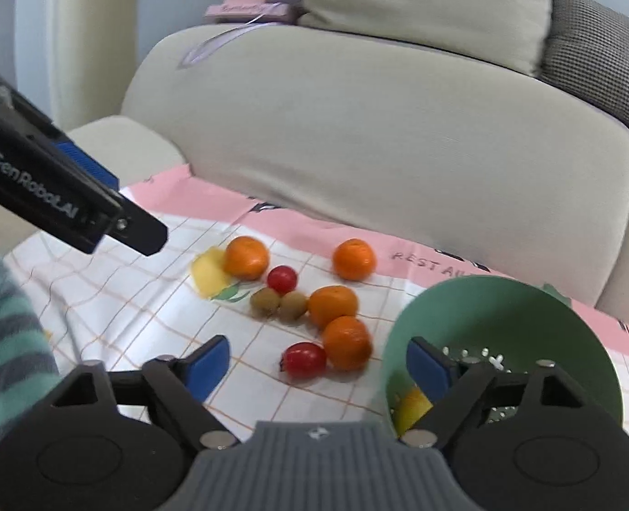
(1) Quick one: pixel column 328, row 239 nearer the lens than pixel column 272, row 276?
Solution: no
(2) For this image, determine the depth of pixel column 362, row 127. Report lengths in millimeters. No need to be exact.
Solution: 466
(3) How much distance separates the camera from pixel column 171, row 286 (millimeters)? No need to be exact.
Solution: 328
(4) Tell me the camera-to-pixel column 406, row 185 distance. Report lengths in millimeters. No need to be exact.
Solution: 463
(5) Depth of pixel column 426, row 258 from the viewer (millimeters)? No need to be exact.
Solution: 419
